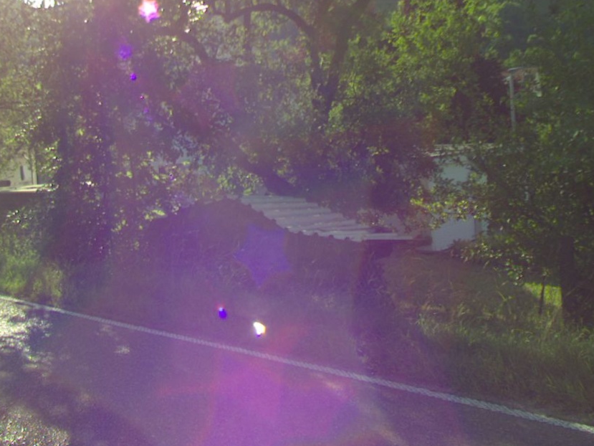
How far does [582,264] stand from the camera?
6919 millimetres

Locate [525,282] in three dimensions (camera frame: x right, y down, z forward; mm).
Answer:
(4018, 981, 14293)

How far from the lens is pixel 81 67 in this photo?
8861 mm

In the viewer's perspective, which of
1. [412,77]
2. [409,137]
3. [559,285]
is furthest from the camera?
[559,285]

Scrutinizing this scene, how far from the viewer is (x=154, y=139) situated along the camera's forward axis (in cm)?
917

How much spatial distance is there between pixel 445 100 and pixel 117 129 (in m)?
6.07

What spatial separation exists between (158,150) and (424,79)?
4574 millimetres

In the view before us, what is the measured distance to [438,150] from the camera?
1153cm

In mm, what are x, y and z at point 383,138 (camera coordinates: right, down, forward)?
(1286, -1267, 11365)

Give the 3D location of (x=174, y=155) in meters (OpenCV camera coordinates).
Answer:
(-1.56, -0.82, 9.03)

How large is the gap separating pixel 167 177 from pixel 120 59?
2452mm

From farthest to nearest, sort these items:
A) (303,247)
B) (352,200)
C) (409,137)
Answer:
(409,137), (352,200), (303,247)

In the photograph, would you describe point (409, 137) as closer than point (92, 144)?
No

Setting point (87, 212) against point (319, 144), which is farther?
point (319, 144)

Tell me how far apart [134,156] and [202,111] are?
9.33 ft

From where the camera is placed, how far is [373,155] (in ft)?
37.2

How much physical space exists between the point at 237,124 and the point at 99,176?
103 inches

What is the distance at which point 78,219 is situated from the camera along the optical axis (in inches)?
394

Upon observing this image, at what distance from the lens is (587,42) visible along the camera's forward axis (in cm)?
640

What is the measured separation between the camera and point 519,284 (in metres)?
14.1

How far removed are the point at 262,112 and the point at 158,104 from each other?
1.50 meters

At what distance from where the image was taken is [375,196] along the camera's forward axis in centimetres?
1090

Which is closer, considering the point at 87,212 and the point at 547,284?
the point at 87,212
